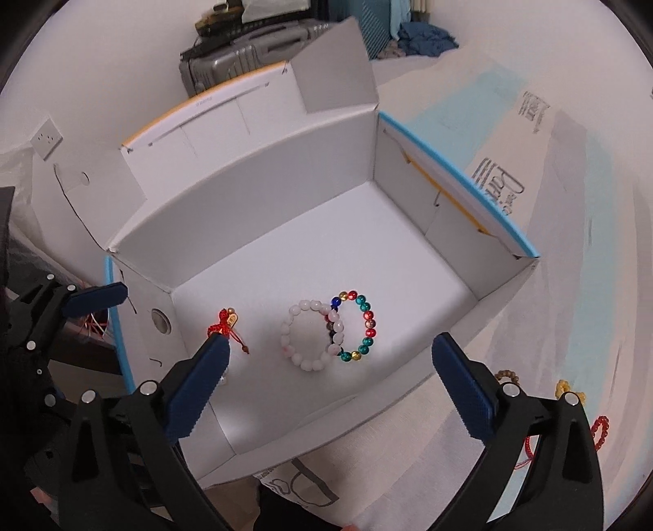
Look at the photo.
Query: The spot at pixel x=298, y=430 or the spot at pixel x=288, y=235: which one is farther away from the camera?
Options: the spot at pixel x=288, y=235 | the spot at pixel x=298, y=430
Result: the spot at pixel x=288, y=235
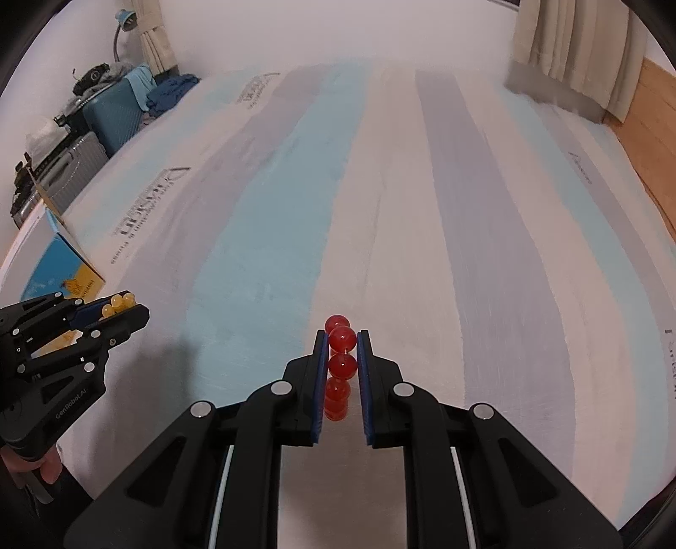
Query: The spot at pixel x=469, y=234 or the spot at pixel x=419, y=147: which one is farther away from the camera?
Options: the spot at pixel x=469, y=234 | the spot at pixel x=419, y=147
Result: the spot at pixel x=419, y=147
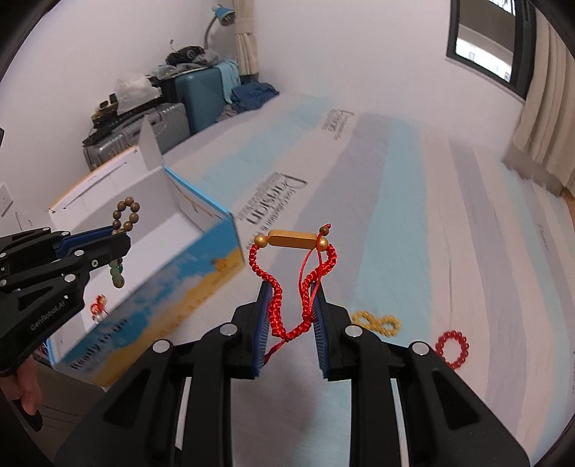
Query: The spot at pixel x=178, y=271 or the spot at pixel x=188, y=201: which one is farther away from the camera?
Options: the spot at pixel x=178, y=271 | the spot at pixel x=188, y=201
Result: the spot at pixel x=188, y=201
